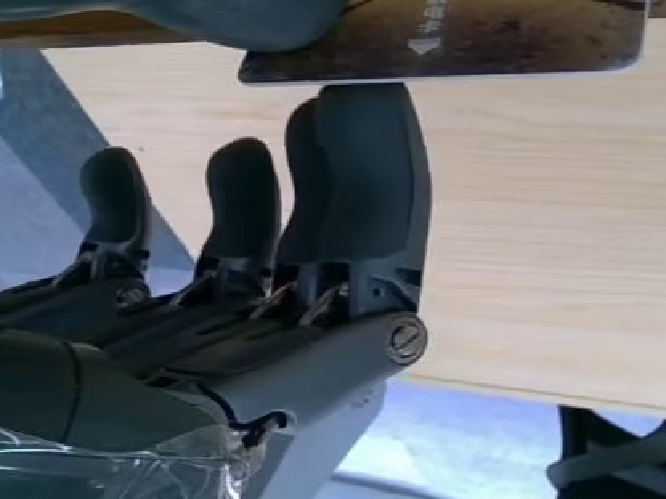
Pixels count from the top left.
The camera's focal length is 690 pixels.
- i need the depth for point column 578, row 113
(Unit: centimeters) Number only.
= 28.6
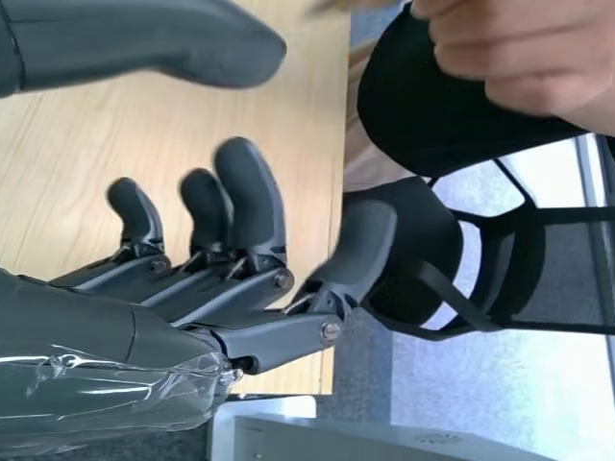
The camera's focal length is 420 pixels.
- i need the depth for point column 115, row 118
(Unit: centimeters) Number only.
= 38.6
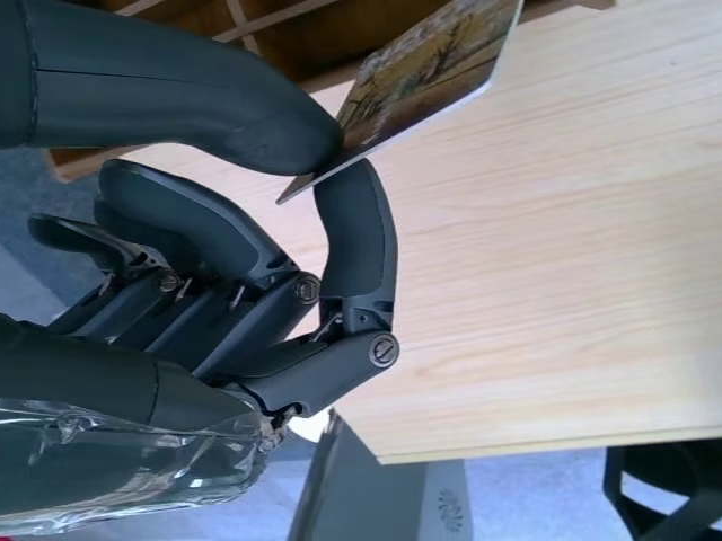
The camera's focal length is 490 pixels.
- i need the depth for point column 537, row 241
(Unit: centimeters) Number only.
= 33.4
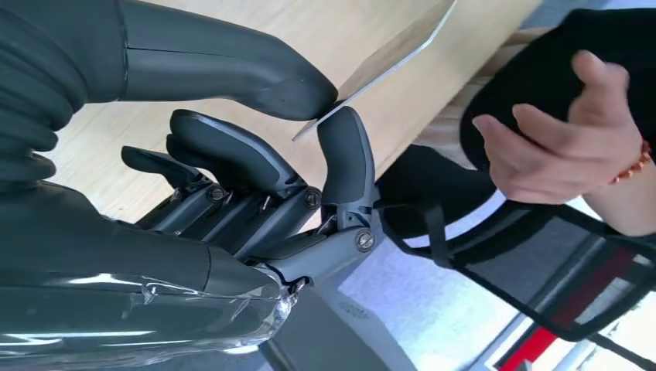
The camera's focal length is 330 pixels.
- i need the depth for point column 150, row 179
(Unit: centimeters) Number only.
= 37.8
